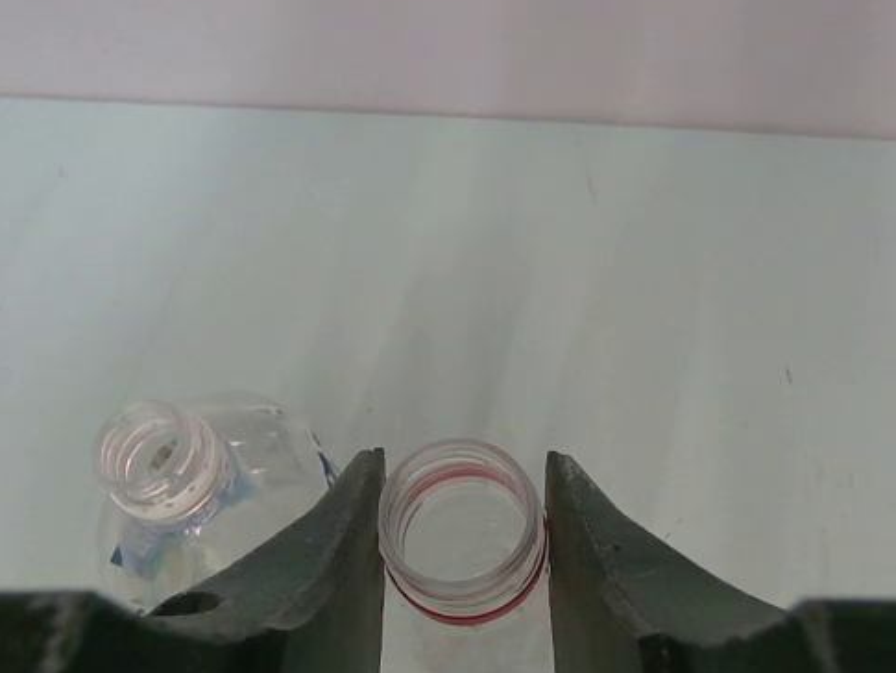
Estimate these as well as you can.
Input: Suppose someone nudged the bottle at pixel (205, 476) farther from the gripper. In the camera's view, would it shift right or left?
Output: left
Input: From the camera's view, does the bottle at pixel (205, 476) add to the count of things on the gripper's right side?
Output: no
